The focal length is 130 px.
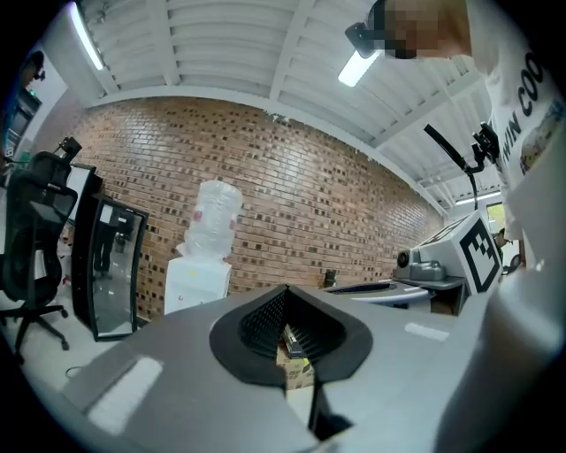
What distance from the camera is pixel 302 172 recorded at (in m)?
1.223

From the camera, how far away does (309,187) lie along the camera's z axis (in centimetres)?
122.7

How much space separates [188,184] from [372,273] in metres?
2.055

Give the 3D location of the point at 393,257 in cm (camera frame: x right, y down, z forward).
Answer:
(147.8, 44.5, 149.4)

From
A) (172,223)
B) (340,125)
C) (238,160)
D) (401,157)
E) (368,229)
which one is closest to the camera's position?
(172,223)

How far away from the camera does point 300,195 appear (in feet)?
3.894

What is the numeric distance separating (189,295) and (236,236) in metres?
0.544

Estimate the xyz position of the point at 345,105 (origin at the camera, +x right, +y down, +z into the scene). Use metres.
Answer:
(0.786, -1.552, 1.313)

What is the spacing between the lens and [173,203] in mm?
872

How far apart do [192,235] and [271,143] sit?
42.29 inches

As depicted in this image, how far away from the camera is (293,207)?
115.2cm

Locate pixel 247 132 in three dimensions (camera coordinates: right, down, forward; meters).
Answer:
(-0.366, -0.890, 1.116)

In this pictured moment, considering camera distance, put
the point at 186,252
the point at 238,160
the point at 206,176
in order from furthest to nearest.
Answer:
the point at 238,160 → the point at 206,176 → the point at 186,252

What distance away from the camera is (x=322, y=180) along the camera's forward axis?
1.278 meters

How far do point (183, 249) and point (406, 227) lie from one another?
2.653 metres

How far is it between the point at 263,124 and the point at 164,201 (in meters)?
1.179

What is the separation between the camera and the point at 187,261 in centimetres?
56.5

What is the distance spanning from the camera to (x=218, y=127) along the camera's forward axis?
3.413 ft

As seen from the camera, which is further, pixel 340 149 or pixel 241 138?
pixel 340 149

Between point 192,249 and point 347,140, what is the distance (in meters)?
1.999

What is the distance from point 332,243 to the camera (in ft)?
4.005

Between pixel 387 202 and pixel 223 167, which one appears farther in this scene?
pixel 387 202

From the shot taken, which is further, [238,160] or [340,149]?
[340,149]
